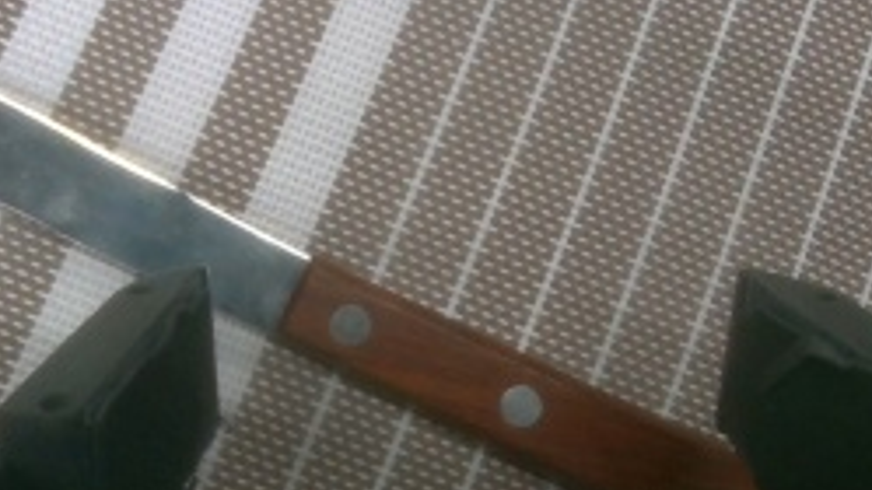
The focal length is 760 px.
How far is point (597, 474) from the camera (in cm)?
11.9
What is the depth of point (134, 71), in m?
0.13
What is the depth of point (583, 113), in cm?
13.2
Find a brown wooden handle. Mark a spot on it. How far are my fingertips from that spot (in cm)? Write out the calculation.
Where the fingertips would meet: pixel (458, 306), depth ≈ 11.2 cm
Brown wooden handle: pixel (618, 453), depth ≈ 11.9 cm
Forward = object depth - fingertip depth = 11.9 - 11.2 = 0.7 cm
Right of the fingertips ≈ 2.6 cm
Down from the fingertips ≈ 2.3 cm
Total distance = √(forward² + right² + down²) = √(0.7² + 2.6² + 2.3²) = 3.5 cm
